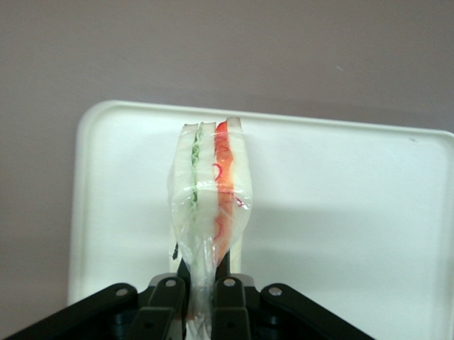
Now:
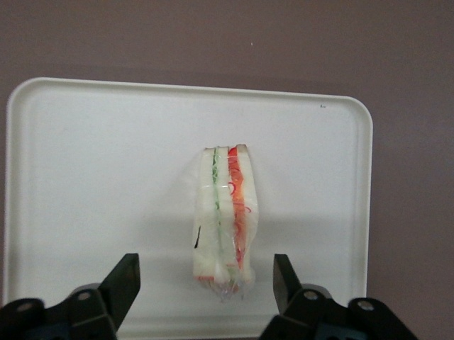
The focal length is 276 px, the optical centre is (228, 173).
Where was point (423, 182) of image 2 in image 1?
out of view
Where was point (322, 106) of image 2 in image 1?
[413, 140]
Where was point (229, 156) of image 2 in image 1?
moved
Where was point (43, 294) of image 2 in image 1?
hidden
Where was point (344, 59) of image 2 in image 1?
[440, 88]
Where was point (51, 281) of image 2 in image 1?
hidden
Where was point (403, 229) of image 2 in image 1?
out of view
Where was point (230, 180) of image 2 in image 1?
moved
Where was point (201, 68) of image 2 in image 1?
[283, 94]
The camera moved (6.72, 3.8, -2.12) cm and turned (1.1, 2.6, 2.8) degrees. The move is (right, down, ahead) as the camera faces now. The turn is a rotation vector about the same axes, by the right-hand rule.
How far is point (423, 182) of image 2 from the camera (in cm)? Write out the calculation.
In image 1: out of view, so can't triangulate
Depth ~ 32.4 cm
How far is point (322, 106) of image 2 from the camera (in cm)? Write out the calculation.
In image 1: (413, 140)
Lens distortion: small
Without the rotation = (413, 140) rotated by (-1.1, -2.6, -2.8) degrees = (393, 138)
Shift in x = 393 - 322 = 71 px
Pixels from centre = 393 - 228 = 165 px
Depth = (focal length * move right - pixels from centre * move ahead) / shift = (276 * 6.72 - 165 * (-2.12)) / 71 = (1854.72 - (-349.8)) / 71 = 2204.52 / 71 = 31.0 cm
